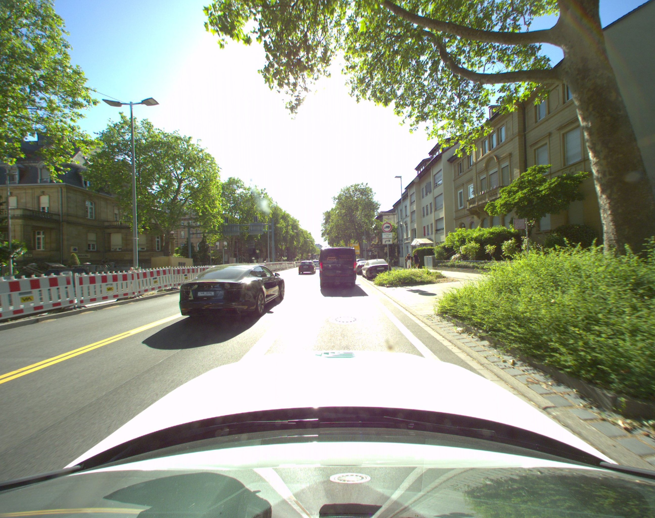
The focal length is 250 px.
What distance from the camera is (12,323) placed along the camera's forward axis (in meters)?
5.74

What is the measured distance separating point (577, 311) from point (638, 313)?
1.72 feet

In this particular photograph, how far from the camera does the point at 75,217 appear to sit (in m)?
29.3

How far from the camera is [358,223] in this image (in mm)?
51343

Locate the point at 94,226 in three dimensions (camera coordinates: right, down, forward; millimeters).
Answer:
(-30474, -3899, 31452)

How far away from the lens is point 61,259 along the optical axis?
28089 mm

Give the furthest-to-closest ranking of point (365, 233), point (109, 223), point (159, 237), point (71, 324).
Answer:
point (365, 233) → point (159, 237) → point (109, 223) → point (71, 324)

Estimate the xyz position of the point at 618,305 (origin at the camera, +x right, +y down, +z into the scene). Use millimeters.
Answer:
(3526, 577, 3020)

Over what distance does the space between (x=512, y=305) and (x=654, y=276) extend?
1.71 meters

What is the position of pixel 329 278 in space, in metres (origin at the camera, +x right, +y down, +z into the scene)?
(-0.14, 1.11, 12.95)

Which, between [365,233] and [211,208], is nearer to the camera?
[211,208]

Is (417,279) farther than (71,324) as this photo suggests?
Yes

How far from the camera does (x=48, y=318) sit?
6404mm

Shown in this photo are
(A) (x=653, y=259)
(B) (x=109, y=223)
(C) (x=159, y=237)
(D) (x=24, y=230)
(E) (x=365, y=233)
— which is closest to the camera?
(A) (x=653, y=259)

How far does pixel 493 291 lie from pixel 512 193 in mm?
13143

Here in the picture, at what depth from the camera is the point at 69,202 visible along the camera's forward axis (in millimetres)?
28687

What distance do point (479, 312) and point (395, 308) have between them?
9.88 ft

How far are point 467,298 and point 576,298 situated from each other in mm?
1793

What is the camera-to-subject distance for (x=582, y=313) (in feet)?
10.4

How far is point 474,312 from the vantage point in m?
4.67

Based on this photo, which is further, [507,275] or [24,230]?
[24,230]

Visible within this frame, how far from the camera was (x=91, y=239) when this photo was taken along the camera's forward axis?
31.3 meters

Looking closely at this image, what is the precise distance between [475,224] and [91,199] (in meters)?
45.0
